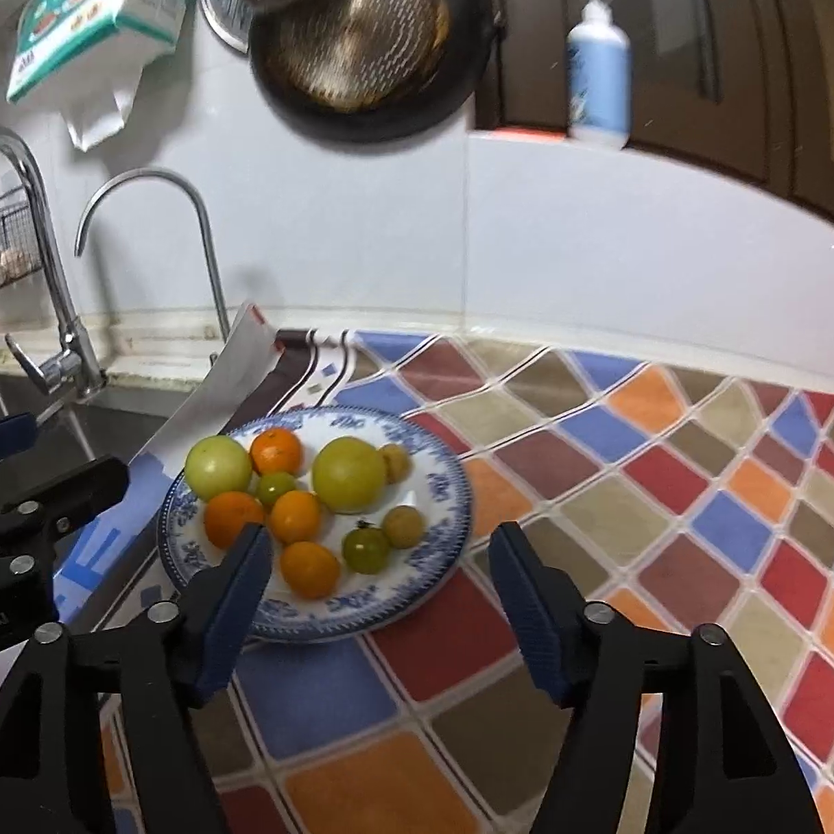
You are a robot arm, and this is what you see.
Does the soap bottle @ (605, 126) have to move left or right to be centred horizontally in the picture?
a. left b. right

a. left

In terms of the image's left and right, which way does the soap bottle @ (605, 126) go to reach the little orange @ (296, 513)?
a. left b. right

a. left

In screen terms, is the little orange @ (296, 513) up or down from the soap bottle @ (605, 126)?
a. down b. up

a. down

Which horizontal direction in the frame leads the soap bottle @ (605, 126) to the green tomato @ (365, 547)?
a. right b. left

b. left

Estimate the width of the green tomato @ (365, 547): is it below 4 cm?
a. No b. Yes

b. Yes

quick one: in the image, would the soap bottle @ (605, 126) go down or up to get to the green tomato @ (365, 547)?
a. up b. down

b. down

